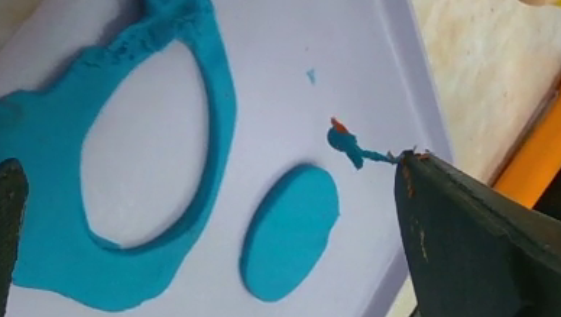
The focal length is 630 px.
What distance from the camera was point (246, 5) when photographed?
0.21 metres

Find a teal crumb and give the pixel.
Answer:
(347, 141)

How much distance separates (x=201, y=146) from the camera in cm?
21.8

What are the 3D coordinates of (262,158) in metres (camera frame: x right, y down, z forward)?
(-0.008, 0.000, 0.250)

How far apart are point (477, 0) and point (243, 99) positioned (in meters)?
0.21

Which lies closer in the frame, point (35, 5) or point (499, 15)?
point (35, 5)

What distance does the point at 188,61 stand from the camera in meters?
0.20

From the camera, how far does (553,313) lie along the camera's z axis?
0.09 meters

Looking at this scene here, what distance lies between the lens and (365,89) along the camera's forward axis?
29.7 cm

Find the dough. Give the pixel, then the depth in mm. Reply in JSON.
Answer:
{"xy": [46, 241], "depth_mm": 174}

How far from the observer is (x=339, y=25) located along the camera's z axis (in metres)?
0.26

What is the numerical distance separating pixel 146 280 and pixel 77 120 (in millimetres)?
72

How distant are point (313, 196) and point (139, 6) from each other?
138mm

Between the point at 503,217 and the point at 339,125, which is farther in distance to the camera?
the point at 339,125

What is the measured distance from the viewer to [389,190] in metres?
0.36

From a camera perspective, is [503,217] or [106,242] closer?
[503,217]

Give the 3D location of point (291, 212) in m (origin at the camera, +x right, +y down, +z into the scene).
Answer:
(0.004, 0.022, 0.274)

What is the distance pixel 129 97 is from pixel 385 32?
0.491 feet

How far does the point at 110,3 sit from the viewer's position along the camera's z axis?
16.5 centimetres
